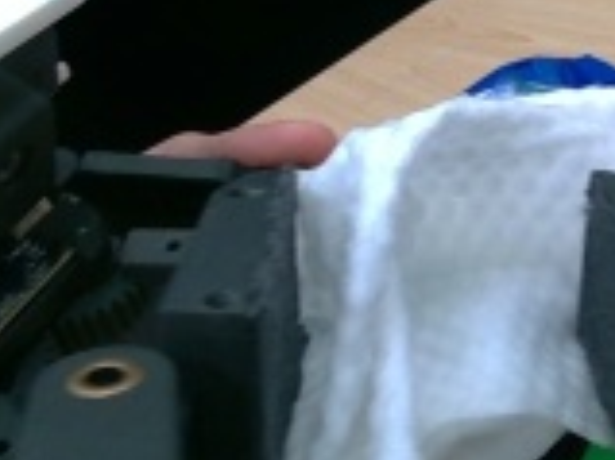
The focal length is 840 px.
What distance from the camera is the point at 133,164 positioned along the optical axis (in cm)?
18.9

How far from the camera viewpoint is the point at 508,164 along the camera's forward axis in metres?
0.095

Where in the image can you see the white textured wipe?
(485, 287)

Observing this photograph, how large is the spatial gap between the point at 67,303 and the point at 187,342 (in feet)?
0.346

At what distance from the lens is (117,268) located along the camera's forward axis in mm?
177

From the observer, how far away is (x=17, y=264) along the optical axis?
16.6 cm

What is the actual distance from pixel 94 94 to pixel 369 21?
0.426m

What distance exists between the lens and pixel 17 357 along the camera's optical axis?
163 millimetres

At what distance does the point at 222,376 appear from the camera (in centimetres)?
7.2

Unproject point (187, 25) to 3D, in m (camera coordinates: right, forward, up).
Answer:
(-0.153, 1.091, 0.266)

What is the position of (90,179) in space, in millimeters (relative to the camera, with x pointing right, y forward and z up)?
(-47, 187, 11)

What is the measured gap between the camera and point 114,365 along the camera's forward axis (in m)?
0.071

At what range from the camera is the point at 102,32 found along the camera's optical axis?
3.397 ft
